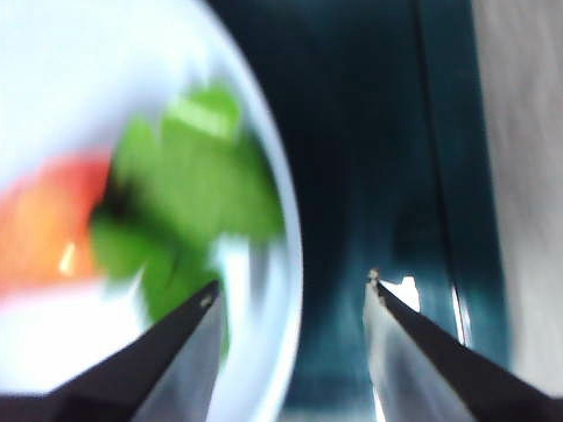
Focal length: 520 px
> Range to the point at <233, 307>?
approximately 0.152 m
> Report the depth value at the point at <388, 143>.
approximately 0.149 m
> What distance is the point at <71, 71> from the camera at?
approximately 0.178 m
> Tell me the distance from the viewpoint to the point at <100, 77>.
approximately 0.174 m
> If I drew a straight line from the point at <388, 8> to the point at <71, 71>, how long would it be?
approximately 0.107 m
